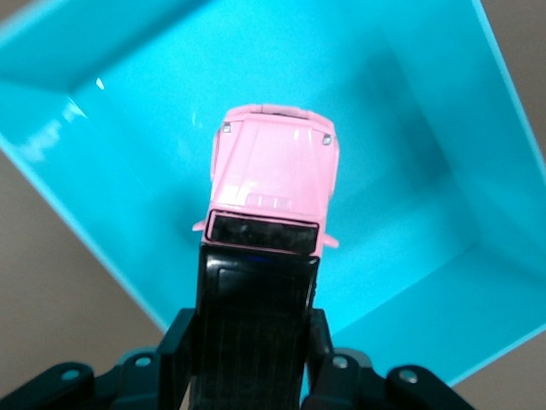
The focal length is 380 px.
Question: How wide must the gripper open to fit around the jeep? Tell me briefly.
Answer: About 5 centimeters, judging by the image.

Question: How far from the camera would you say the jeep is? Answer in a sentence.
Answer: I'd say 14 centimeters.

